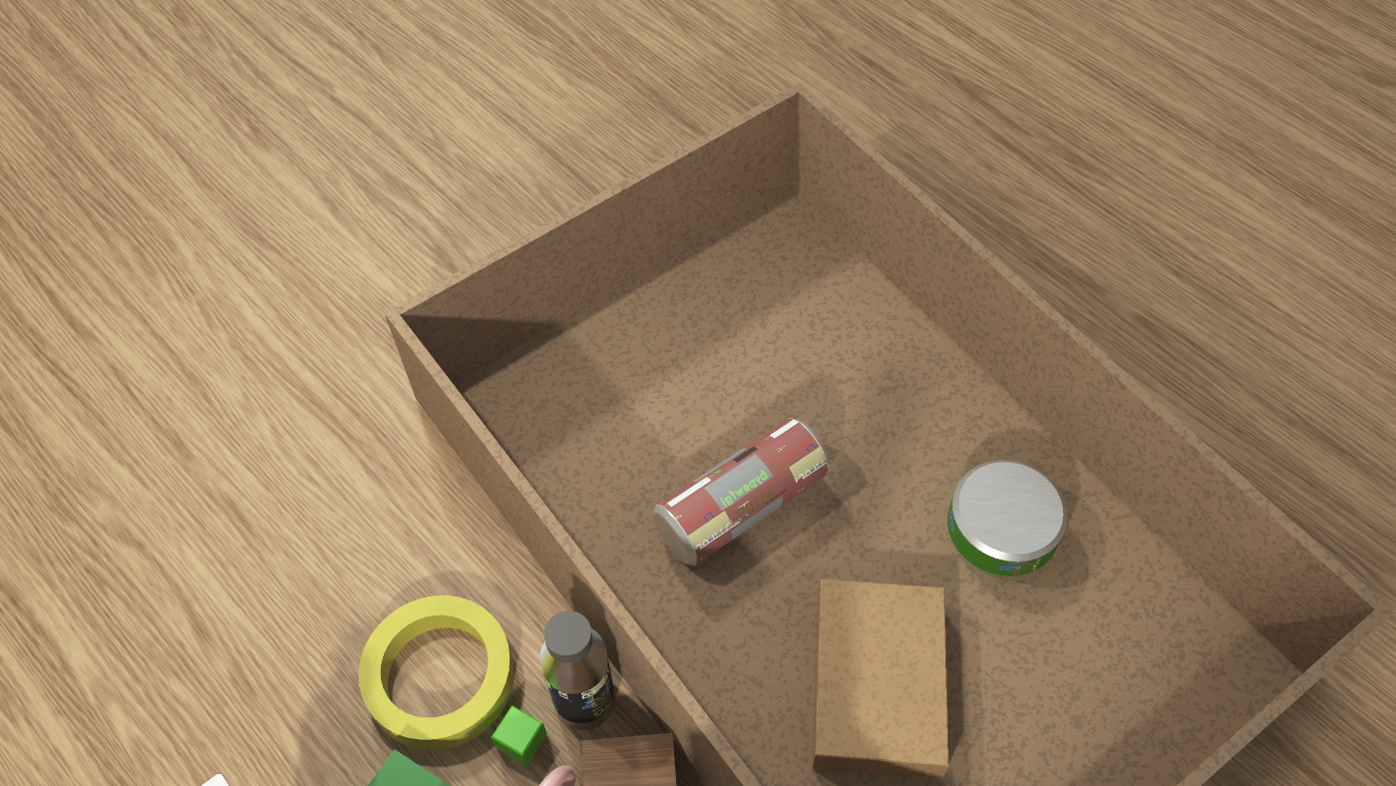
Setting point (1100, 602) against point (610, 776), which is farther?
point (1100, 602)

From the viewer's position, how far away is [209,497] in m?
1.000

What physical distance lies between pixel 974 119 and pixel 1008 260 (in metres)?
0.173

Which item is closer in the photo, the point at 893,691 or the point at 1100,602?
the point at 893,691

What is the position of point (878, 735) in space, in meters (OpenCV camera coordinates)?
(0.122, 0.231, 0.856)

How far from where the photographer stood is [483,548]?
0.973 metres

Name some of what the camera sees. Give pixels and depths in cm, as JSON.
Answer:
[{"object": "bottle", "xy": [576, 671], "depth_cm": 81.4}]

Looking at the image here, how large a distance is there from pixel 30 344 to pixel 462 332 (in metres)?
0.389

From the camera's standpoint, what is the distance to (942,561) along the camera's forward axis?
0.960 metres

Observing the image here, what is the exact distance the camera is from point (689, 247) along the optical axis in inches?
44.36

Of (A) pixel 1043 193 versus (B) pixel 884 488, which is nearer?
(B) pixel 884 488

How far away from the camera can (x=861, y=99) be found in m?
1.228

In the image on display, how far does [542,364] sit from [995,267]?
37.6 centimetres

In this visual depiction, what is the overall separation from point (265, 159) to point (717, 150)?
1.467ft

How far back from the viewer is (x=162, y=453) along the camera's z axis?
40.24 inches

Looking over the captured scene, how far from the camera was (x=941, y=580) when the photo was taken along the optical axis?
3.122 ft

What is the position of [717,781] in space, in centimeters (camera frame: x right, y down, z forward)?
(1.3, 25.1, 81.9)

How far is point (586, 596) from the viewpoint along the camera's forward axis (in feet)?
2.831
